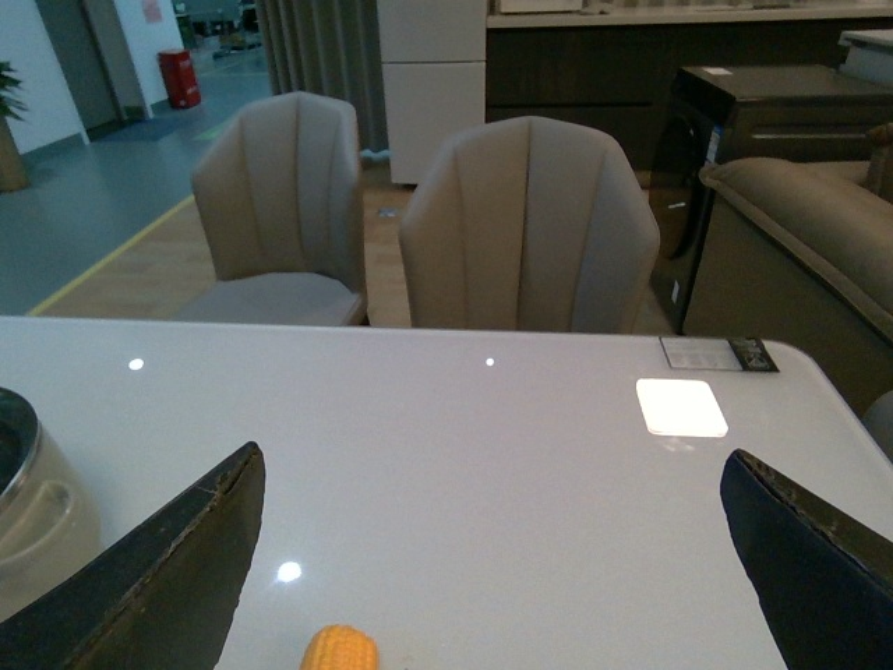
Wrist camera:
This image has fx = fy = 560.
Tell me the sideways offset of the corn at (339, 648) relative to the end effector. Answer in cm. To line the gripper up with the corn at (339, 648), it needs to move 7.8 cm left.
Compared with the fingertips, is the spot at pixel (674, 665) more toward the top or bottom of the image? The spot at pixel (674, 665) is nearer the bottom of the image than the fingertips.
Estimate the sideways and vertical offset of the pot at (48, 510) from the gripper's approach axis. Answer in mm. Aligning the claw with the pot at (48, 510) in the end effector's frame takes 292 mm left and 229 mm down.
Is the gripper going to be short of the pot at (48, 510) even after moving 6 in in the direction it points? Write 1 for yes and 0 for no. 1
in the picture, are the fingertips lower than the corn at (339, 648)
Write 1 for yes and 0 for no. 0.
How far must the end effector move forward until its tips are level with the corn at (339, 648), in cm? For the fingertips to be even with the corn at (339, 648), the arm must advance 13.4 cm.
